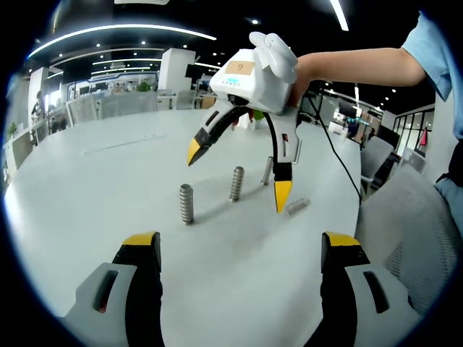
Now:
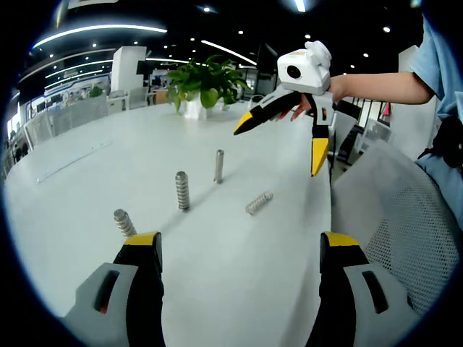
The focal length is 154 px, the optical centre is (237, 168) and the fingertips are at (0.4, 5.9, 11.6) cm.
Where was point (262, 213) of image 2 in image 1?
[297, 217]
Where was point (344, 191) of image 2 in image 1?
[370, 210]
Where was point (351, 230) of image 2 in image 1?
[371, 244]
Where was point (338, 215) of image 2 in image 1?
[363, 231]
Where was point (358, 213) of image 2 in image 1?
[379, 230]
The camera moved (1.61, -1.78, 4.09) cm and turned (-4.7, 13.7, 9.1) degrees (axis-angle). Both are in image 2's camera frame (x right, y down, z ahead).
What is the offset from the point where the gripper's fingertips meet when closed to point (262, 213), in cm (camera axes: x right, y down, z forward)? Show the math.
Same point in image 1: (297, 217)
Lens distortion: too large to triangulate
Depth by eye: about 21.2 cm
Right of the camera: about 3.5 cm
Down from the camera: about 6.4 cm
Offset = (right, down, depth) - fingertips = (3.5, 6.4, 21.2) - (0.4, 5.9, 11.6) = (3.1, 0.5, 9.6) cm
Between the fingers? no
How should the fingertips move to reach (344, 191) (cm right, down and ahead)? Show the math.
Same point in image 1: (370, 210)
Lens distortion: too large to triangulate
Depth by eye: about 24.8 cm
Right of the camera: about 21.1 cm
Down from the camera: about 4.4 cm
Offset = (right, down, depth) - fingertips = (21.1, 4.4, 24.8) - (0.4, 5.9, 11.6) = (20.7, -1.5, 13.2) cm
Between the fingers? no
